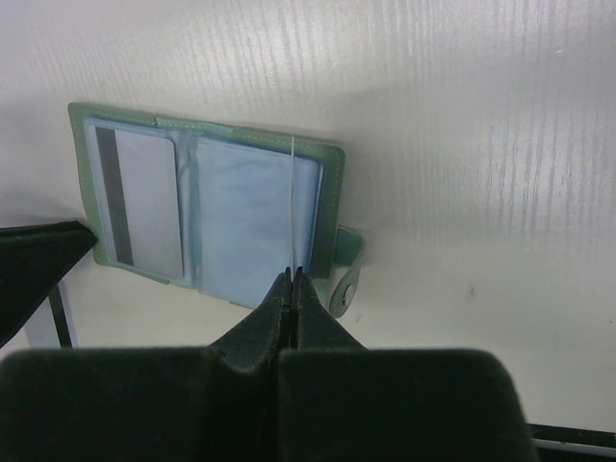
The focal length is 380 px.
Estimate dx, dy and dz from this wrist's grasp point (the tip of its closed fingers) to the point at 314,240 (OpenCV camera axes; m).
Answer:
(0.008, -0.016, 0.042)

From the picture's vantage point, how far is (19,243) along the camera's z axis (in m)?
0.21

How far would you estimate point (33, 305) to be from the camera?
0.728ft

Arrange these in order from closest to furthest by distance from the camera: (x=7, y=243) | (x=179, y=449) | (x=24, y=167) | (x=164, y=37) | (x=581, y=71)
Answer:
1. (x=179, y=449)
2. (x=581, y=71)
3. (x=164, y=37)
4. (x=7, y=243)
5. (x=24, y=167)

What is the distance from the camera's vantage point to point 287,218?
0.18m

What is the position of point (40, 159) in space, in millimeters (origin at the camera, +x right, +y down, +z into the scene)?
(-168, -46, 232)

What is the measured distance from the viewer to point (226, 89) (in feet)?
0.60

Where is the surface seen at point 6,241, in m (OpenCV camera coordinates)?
(-0.168, 0.004, 0.205)

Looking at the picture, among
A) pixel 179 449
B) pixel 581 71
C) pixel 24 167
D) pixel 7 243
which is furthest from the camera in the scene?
pixel 24 167

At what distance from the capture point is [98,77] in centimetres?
19.9

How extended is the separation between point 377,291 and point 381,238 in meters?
0.03

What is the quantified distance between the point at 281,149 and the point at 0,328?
0.620ft

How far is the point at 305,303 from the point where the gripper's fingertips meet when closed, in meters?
0.04

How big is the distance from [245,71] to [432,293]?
14.3 centimetres

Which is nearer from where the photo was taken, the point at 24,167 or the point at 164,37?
the point at 164,37

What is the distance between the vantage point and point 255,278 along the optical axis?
20.8cm

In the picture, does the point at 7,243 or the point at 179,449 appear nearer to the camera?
the point at 179,449

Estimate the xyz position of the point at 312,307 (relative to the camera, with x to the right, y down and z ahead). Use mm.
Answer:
(0, 21, 106)

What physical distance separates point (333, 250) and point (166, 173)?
0.317 ft

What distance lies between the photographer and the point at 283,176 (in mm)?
178

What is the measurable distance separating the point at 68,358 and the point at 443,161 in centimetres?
16.3

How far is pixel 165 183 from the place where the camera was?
20.1 centimetres

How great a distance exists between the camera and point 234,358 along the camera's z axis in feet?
0.23

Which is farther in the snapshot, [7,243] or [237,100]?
[7,243]

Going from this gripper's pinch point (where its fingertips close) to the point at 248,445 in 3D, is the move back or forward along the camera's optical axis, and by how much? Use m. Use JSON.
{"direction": "back", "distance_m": 0.093}

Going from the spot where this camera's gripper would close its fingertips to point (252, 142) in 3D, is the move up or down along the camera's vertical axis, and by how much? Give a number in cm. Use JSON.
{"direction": "up", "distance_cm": 6.3}
